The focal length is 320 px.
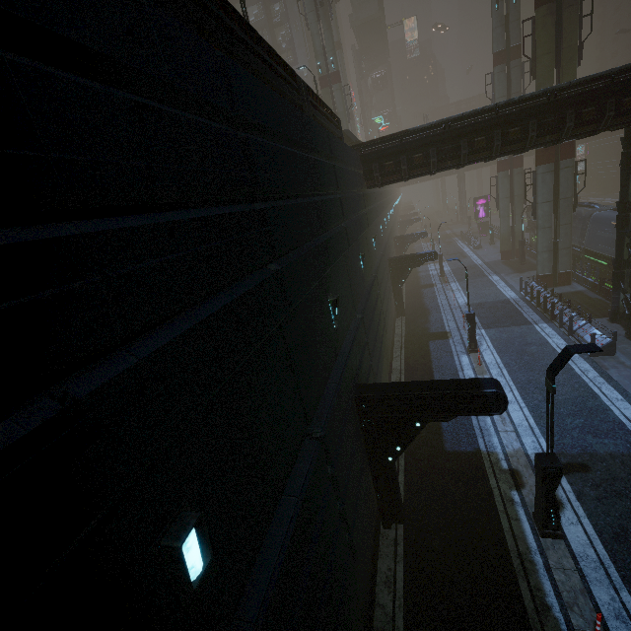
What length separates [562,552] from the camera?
8.27 meters

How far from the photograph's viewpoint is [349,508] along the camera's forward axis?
22.5 feet

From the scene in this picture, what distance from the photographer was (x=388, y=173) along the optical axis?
15742mm

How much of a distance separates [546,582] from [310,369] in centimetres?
821

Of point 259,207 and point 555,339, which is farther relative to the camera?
point 555,339

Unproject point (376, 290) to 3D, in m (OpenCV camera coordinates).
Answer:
(2.99, -1.24, 15.58)

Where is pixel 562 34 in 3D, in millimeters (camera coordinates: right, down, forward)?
(15179, -17300, 19391)

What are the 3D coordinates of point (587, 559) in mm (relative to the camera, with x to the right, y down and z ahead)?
(6914, 6212, 8031)

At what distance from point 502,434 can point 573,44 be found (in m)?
24.0

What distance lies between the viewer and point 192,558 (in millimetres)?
2664

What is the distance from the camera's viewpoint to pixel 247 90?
4.55 meters

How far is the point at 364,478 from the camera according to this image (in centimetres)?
847

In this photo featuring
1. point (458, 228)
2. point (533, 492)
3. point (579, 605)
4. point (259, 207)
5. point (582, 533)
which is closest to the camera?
point (259, 207)

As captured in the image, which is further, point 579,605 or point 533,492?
point 533,492

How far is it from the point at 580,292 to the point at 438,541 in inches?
875

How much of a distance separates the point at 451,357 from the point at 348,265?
1096cm

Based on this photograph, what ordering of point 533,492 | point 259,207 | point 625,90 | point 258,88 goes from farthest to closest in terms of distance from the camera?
point 625,90
point 533,492
point 258,88
point 259,207

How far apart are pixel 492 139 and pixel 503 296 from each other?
1477 centimetres

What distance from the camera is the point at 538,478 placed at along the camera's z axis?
834 cm

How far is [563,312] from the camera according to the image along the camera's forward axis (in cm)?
1941

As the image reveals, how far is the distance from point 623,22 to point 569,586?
11742 cm

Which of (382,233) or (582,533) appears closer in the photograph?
(582,533)

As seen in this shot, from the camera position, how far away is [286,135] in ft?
19.4
